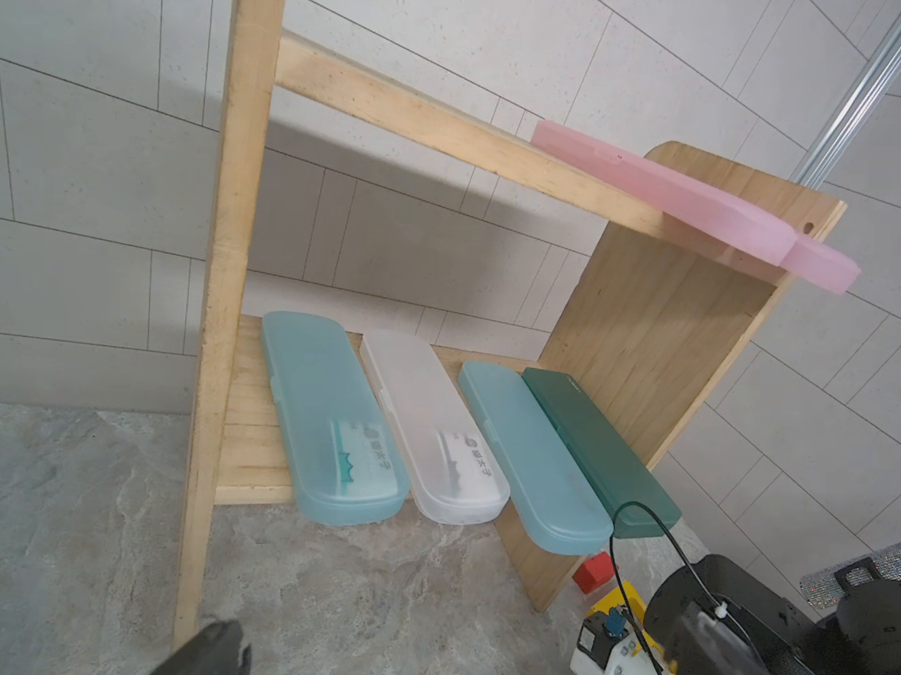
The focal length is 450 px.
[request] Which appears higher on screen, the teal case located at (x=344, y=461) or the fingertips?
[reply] The teal case located at (x=344, y=461) is higher in the photo.
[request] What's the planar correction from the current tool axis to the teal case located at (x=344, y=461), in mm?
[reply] It's 74 millimetres to the left and 88 millimetres down.
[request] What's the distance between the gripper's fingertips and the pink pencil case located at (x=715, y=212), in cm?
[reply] Something like 24.0 centimetres.
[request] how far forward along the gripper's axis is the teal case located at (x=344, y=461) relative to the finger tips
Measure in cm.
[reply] 17.5 centimetres in the pointing direction.
